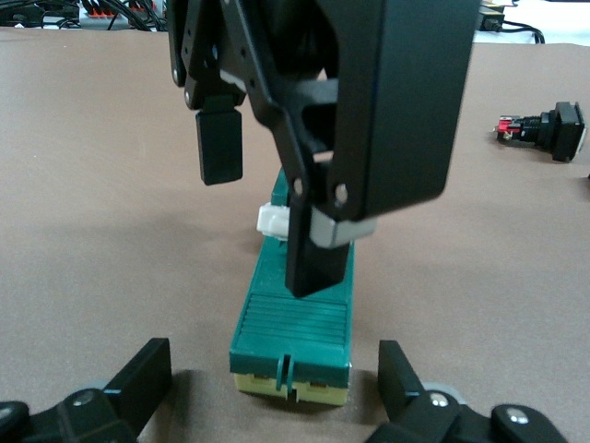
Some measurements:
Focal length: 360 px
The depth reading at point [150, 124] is 340 mm.
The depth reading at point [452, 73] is 89 mm.
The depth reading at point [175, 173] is 273 mm.
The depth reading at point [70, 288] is 184 mm.
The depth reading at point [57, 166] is 279 mm.
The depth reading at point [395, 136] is 87 mm.
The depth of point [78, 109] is 368 mm.
